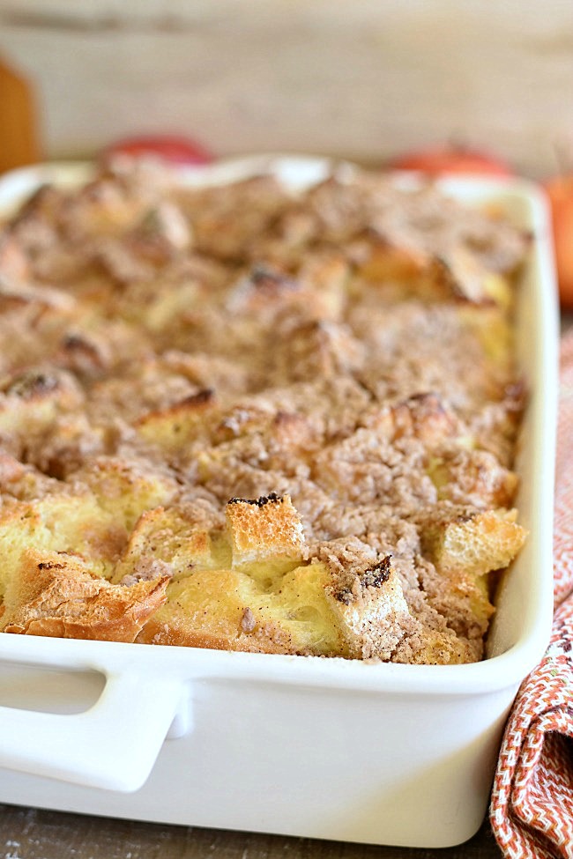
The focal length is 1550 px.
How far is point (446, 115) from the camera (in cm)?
101.4
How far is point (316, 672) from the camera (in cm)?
55.9
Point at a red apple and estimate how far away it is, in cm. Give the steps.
Position in the image: (451, 162)
Edge pixels: (393, 159), (509, 166)
Apparent size = sqrt((509 - 393)^2 + (166 - 159)^2) = 116 px
Real size ≈ 7.3 cm
Depth = focal length * real size / apparent size = 1550 * 7.3 / 116 = 97.5 cm
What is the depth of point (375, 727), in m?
0.57
